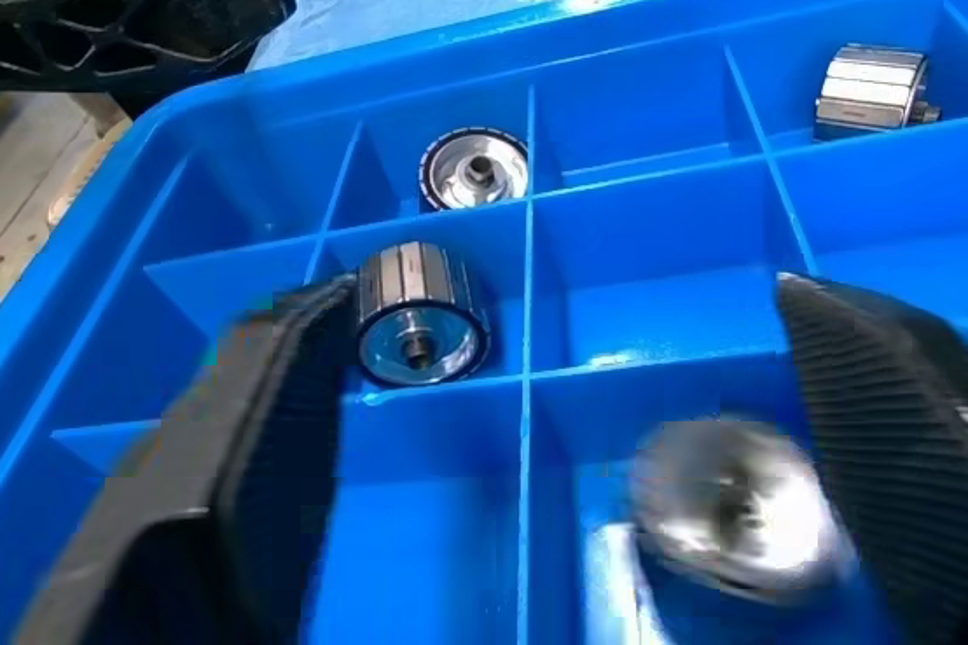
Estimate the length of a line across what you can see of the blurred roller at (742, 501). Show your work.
Actual size ≈ 2.7 cm
Endpoints: (714, 587), (768, 425)
Size in the image = √((768 − 714)² + (587 − 425)²) = 171 px
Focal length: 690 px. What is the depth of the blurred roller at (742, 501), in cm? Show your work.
Distance from the camera = focal length × actual size ÷ size in the image = 690 × 2.7 ÷ 171 = 10.9 cm
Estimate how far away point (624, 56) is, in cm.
17.4
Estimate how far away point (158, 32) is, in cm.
10.0
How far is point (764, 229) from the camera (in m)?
0.154
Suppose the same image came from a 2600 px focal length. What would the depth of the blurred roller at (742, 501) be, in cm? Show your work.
Distance from the camera = focal length × actual size ÷ size in the image = 2600 × 2.7 ÷ 171 = 41.1 cm
